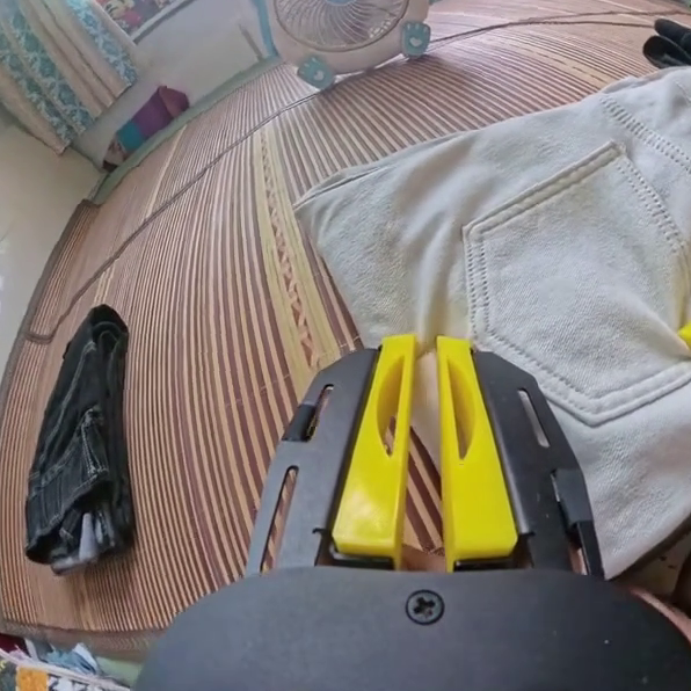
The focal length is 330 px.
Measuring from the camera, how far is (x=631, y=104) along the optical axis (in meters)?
0.15

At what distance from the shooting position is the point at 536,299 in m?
0.16

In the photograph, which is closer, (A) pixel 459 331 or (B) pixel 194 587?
(A) pixel 459 331

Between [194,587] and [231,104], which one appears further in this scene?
[231,104]

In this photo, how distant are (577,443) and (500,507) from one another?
0.301 feet

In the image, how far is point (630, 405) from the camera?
4.45 inches

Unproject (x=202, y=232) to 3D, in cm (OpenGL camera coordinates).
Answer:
(-21.5, 16.2, -45.2)

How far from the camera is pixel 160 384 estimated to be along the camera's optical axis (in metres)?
0.36

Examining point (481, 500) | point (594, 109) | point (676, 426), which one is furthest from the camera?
point (594, 109)

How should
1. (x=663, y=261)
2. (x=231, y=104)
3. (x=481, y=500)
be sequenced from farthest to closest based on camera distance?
(x=231, y=104) → (x=663, y=261) → (x=481, y=500)

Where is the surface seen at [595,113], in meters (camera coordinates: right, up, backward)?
(0.186, 0.197, -0.172)

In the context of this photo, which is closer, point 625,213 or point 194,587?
point 625,213

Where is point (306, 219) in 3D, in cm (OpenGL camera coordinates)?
(-3.7, 10.8, -27.7)

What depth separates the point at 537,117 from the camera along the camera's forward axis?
19.9 centimetres

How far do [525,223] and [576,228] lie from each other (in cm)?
3.4

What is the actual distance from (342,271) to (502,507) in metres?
0.20

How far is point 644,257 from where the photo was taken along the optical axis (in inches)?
5.29

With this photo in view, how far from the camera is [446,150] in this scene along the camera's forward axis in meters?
0.24

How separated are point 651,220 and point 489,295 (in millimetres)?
123

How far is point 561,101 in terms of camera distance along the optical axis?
27.9 centimetres

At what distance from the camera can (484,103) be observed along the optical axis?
333 mm

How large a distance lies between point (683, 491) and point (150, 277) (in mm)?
667

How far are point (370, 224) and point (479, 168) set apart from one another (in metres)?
0.09
